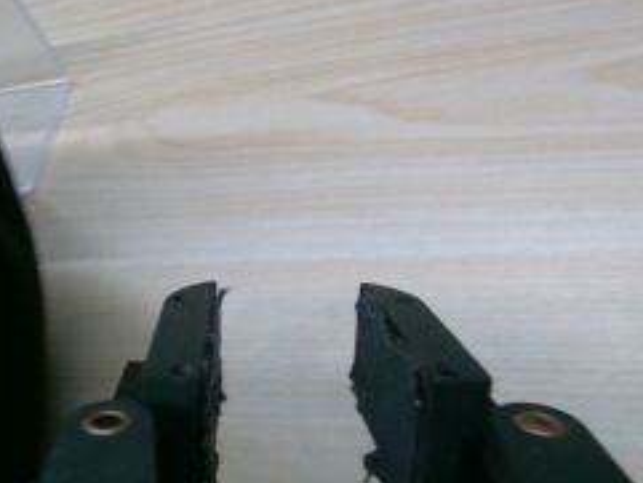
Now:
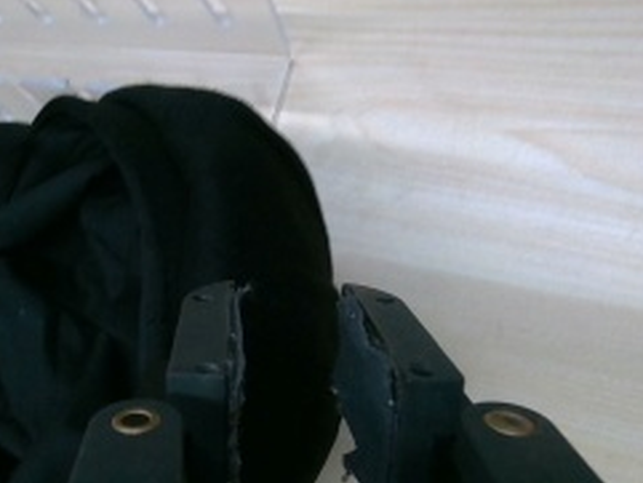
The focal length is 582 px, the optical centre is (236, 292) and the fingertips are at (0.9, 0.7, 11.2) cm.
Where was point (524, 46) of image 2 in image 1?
[315, 17]
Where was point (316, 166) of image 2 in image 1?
[96, 179]
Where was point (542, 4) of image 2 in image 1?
out of view
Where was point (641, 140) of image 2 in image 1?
[460, 72]
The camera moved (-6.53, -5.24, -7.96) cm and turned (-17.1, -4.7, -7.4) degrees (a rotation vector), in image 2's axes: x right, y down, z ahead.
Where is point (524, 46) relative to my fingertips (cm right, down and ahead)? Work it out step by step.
In image 1: (315, 17)
Lens distortion: small
With the camera's turn undone = (315, 17) rotated by (17.1, 4.7, 7.4) degrees = (445, -227)
Disparity in y = -227 − 46 = -273 px
Pixels from centre = -227 − 292 = -519 px
Depth = (focal length × move down − pixels from centre × move ahead) ÷ disparity = (582 × (-5.24) − (-519) × (-7.96)) ÷ (-273) = (-3049.68 − 4131.24) ÷ (-273) = -7180.92 ÷ (-273) = 26.3 cm
Right of the camera = (x − centre x) × depth ÷ focal length = (524 − 236) × 26.3 ÷ 582 = 13.0 cm
Down from the camera = (y − centre y) × depth ÷ focal length = (46 − 292) × 26.3 ÷ 582 = -11.1 cm
From the fingertips = (right, down, depth) − fingertips = (13.0, -11.1, 26.3) − (0.9, 0.7, 11.2) = (12.1, -11.8, 15.1) cm
Would closing now pinch that exact spot? no
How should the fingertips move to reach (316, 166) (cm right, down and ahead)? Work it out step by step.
In image 1: (96, 179)
Lens distortion: small
With the camera's turn undone = (96, 179) rotated by (17.1, 4.7, 7.4) degrees = (162, -31)
Disparity in y = -31 − 166 = -197 px
Pixels from centre = -31 − 292 = -323 px
Depth = (focal length × move down − pixels from centre × move ahead) ÷ disparity = (582 × (-5.24) − (-323) × (-7.96)) ÷ (-197) = (-3049.68 − 2571.08) ÷ (-197) = -5620.76 ÷ (-197) = 28.5 cm
Right of the camera = (x − centre x) × depth ÷ focal length = (316 − 236) × 28.5 ÷ 582 = 3.9 cm
Down from the camera = (y − centre y) × depth ÷ focal length = (166 − 292) × 28.5 ÷ 582 = -6.2 cm
From the fingertips = (right, down, depth) − fingertips = (3.9, -6.2, 28.5) − (0.9, 0.7, 11.2) = (3.0, -6.9, 17.3) cm
Would closing now pinch that exact spot? no
